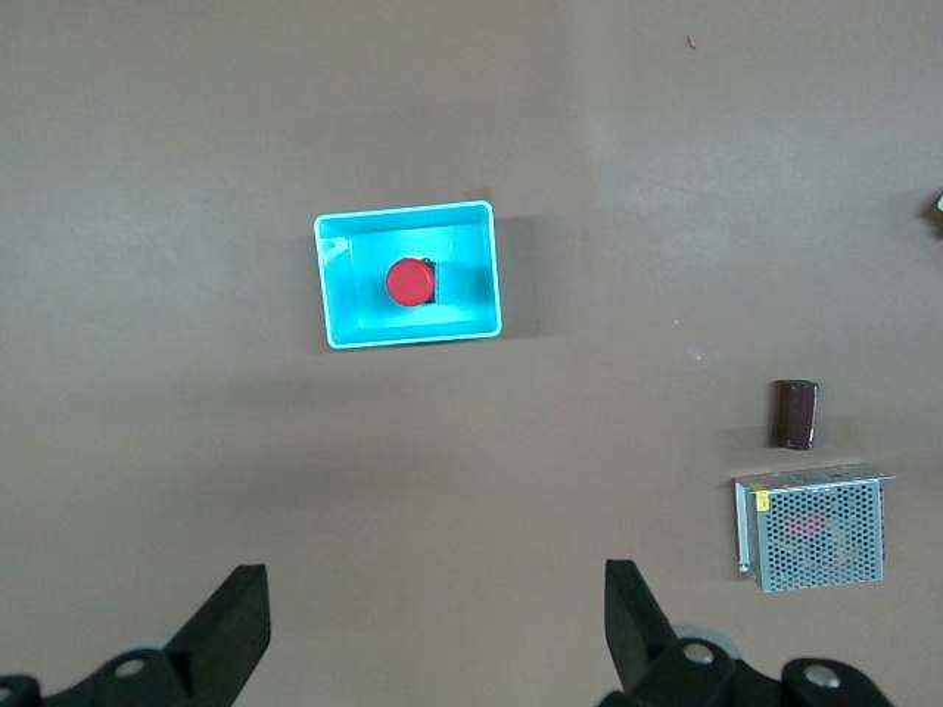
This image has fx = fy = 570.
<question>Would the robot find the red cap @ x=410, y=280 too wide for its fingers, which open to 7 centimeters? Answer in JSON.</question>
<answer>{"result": false}</answer>
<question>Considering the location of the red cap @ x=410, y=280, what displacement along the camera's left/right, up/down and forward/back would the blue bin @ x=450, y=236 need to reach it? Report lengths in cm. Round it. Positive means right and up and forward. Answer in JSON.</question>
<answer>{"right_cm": -3, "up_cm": -5, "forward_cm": -7}</answer>
